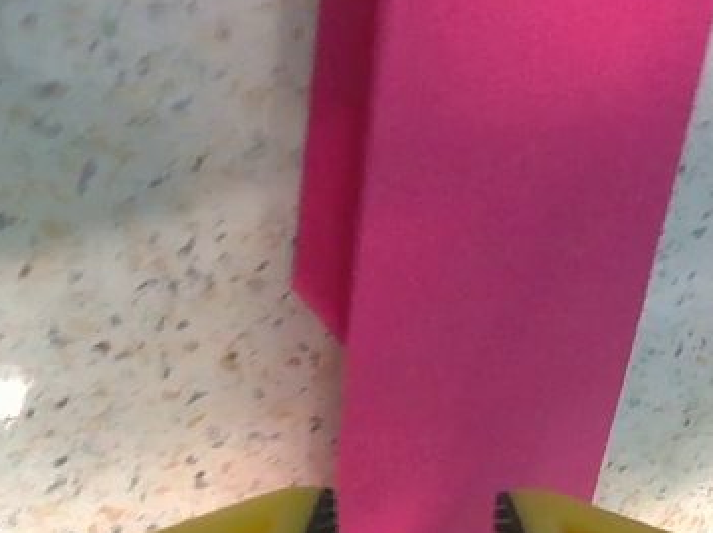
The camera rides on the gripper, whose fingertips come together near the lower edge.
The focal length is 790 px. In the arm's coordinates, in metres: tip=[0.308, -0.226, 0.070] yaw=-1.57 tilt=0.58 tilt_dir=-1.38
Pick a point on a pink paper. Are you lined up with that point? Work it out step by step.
Pink paper: pixel (528, 156)
Spot straight below the gripper: (234, 324)
Gap right in the picture ≈ 0.057 m
Gap up in the picture ≈ 0.025 m
Picture right, in the arm's axes = (cos(yaw), sin(yaw)) = (cos(-1.57), sin(-1.57)) = (0.001, -1.000)
Picture up, in the arm's axes = (-sin(yaw), cos(yaw)) = (1.000, 0.001)
Move = gap right × picture right + gap up × picture up = 0.057 × (0.001, -1.000) + 0.025 × (1.000, 0.001) = (0.025, -0.057) m
Target = tip + move = (0.308, -0.226) + (0.025, -0.057) = (0.333, -0.283) m
Distance to move = √(0.025² + (-0.057)²) = 0.062 m
Lined up (within 0.02 m)? 0.062 ≥ 0.02, so no
